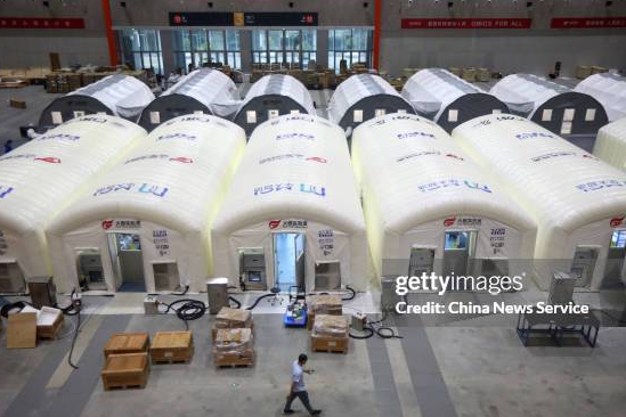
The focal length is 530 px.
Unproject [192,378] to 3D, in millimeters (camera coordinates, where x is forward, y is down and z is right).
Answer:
(10666, 3445, -2442)

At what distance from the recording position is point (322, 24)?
4018cm

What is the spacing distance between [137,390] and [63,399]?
1.36 meters

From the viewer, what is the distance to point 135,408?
991cm

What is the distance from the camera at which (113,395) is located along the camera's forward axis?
1023 centimetres

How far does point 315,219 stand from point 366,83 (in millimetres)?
17619

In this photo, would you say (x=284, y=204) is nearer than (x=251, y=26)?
Yes

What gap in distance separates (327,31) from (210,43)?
31.5ft

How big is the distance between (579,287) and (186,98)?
1817cm

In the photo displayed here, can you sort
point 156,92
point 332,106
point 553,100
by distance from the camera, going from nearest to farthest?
point 553,100 < point 332,106 < point 156,92

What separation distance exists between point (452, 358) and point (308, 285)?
13.2ft

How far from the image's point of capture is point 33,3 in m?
40.6

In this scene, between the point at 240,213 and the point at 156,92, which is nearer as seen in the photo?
the point at 240,213

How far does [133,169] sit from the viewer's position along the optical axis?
14.8m

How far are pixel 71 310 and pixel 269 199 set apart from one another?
5.58 metres

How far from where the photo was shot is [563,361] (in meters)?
11.1

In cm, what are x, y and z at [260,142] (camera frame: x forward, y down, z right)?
(1797, -222, -178)

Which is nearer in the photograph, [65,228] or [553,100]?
[65,228]

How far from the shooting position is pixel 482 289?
1365cm

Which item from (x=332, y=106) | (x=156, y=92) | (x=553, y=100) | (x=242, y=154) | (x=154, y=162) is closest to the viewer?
(x=154, y=162)

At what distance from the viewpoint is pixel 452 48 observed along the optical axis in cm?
4198

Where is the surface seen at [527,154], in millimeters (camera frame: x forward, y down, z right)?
(16476, -1693, 6705)

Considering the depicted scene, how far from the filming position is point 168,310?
42.5 feet
